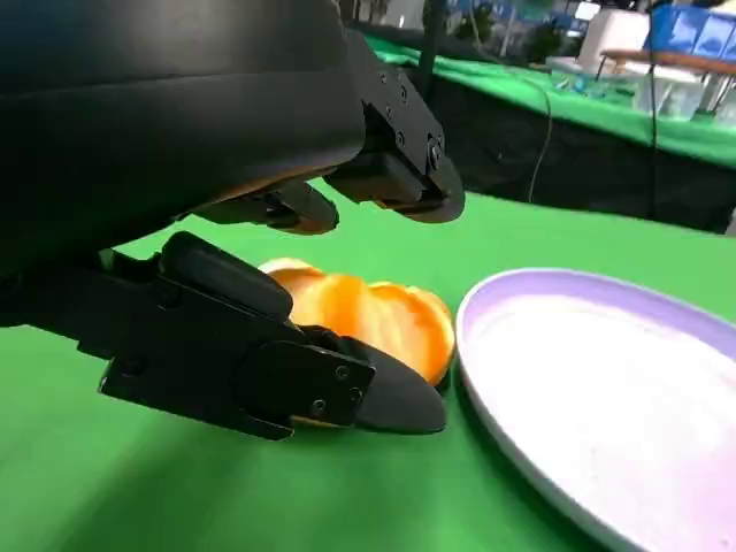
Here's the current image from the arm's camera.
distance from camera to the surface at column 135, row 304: 8.1 cm
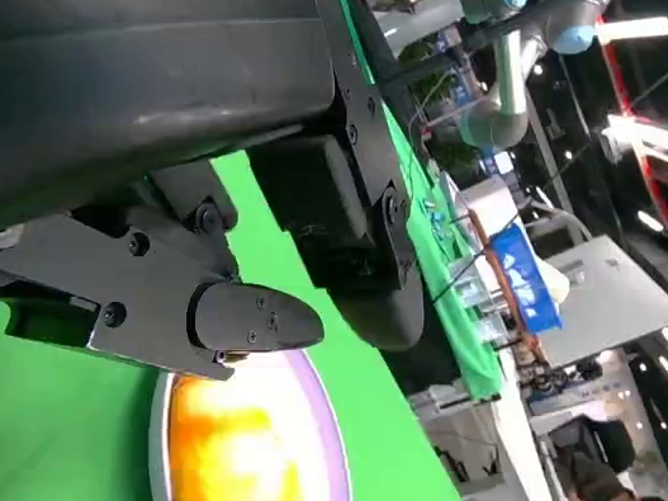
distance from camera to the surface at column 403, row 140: 107.3 cm
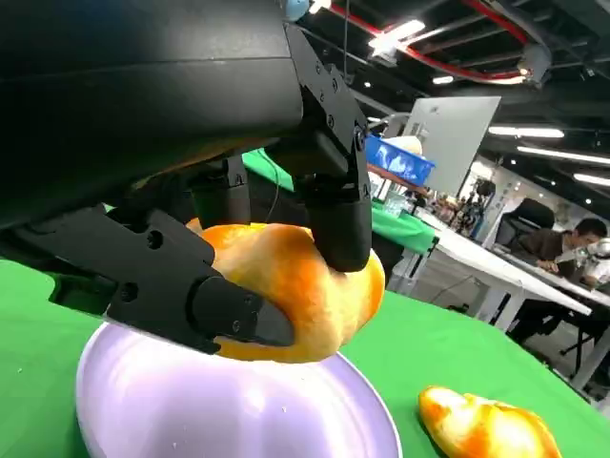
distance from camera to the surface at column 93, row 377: 19.2 cm
